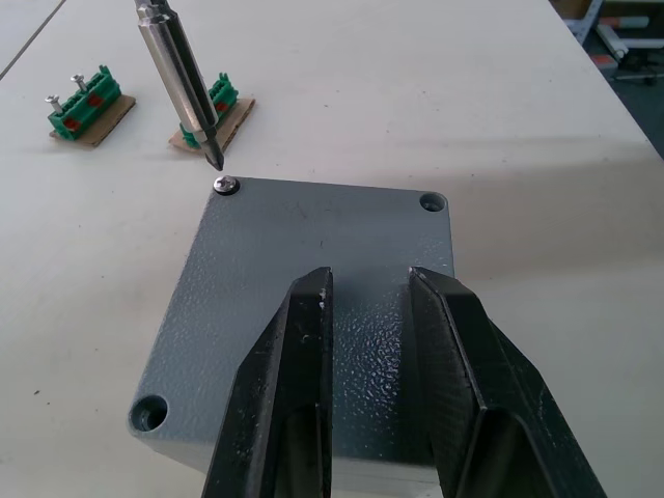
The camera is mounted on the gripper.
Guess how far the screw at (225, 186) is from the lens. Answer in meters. Approx. 0.122 meters.
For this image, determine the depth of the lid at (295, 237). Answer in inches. Approx. 4.5 inches.
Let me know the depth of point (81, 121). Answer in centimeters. Approx. 22.0 centimeters.
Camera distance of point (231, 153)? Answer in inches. Approx. 8.9 inches.
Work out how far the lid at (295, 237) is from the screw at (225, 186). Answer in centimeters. Approx. 2.8 centimeters.
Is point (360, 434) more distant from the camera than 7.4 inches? No.
